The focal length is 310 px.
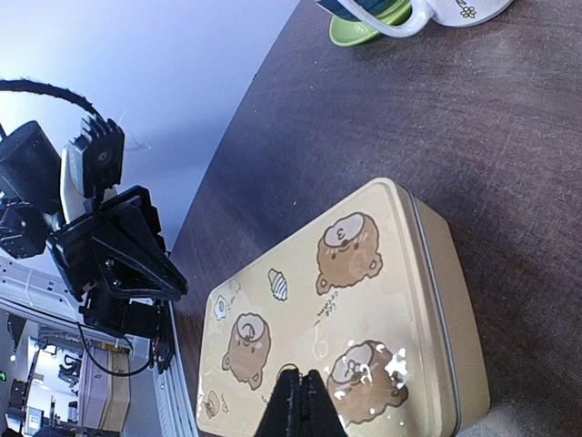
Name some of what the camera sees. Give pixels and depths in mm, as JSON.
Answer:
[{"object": "lid", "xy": [336, 310], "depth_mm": 130}]

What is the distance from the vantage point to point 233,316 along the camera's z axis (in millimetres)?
203

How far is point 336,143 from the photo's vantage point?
264mm

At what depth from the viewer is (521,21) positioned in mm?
136

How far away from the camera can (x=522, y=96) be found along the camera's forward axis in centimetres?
13.1

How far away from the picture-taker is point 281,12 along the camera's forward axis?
0.591 metres

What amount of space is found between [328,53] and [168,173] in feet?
1.415

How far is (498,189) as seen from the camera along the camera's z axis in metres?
0.133

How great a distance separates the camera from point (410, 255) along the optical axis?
0.357ft

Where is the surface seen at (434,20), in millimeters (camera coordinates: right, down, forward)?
(106, -150, 187)

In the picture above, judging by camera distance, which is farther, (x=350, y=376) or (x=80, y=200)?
(x=80, y=200)

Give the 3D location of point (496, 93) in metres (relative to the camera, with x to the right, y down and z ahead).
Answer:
(0.119, -0.073, 0.146)

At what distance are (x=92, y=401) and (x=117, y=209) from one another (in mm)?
677

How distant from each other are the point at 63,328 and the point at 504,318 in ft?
2.857

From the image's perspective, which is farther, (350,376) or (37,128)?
(37,128)

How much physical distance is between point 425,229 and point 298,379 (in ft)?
0.262

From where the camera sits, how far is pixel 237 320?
0.644 feet

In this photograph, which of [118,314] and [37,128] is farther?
[118,314]
